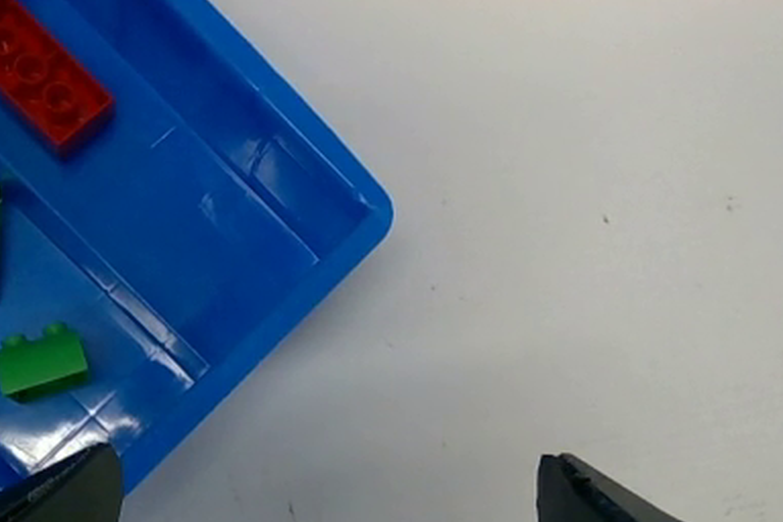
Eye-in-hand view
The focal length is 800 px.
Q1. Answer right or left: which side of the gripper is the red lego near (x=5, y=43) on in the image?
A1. left

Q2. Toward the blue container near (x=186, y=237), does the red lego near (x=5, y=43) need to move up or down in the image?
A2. down

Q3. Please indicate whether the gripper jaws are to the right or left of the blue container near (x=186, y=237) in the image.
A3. right

